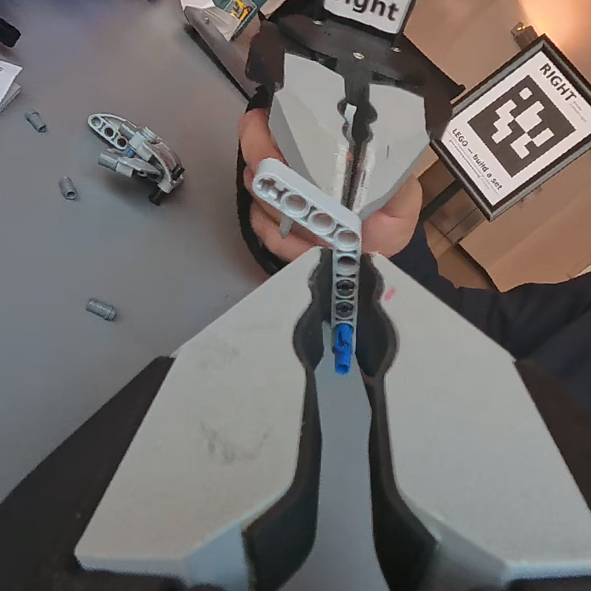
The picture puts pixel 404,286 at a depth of 4.4 inches.
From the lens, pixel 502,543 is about 2.5 inches away.
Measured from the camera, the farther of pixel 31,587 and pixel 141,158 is pixel 141,158.
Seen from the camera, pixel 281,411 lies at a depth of 3.3 inches.
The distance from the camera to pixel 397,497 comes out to 2.7 inches.
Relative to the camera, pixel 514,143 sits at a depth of 41.6 inches.
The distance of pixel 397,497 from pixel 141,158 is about 10.0 inches.
